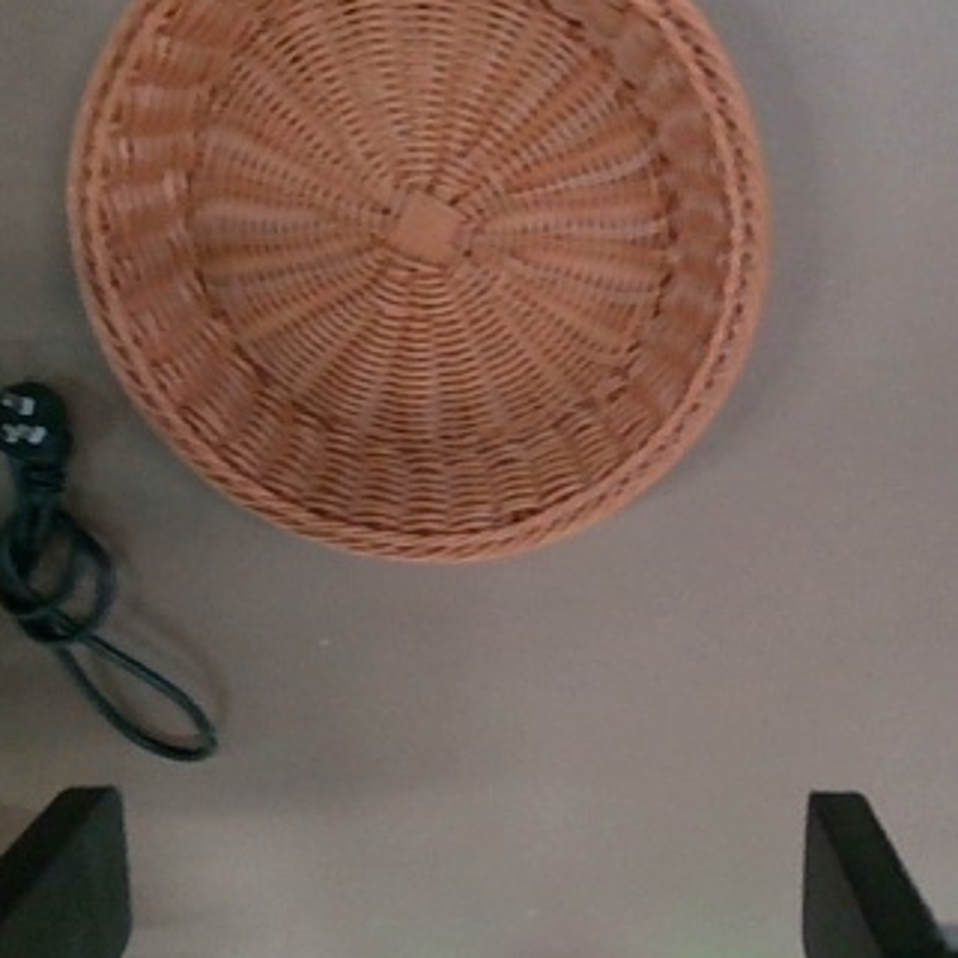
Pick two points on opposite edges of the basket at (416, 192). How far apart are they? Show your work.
Physical size ≈ 28.8 cm
Edge pixels: (73, 213), (765, 213)
Size in the image = 765 − 73 = 692 px
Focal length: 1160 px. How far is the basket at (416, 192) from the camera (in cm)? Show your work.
Distance from the camera = focal length × physical size ÷ size in the image = 1160 × 28.8 ÷ 692 = 48.3 cm
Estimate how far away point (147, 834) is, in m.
0.670
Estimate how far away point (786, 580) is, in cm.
60.1
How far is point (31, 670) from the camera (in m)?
0.631
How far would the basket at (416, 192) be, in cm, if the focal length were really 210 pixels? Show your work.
Distance from the camera = focal length × physical size ÷ size in the image = 210 × 28.8 ÷ 692 = 8.7 cm
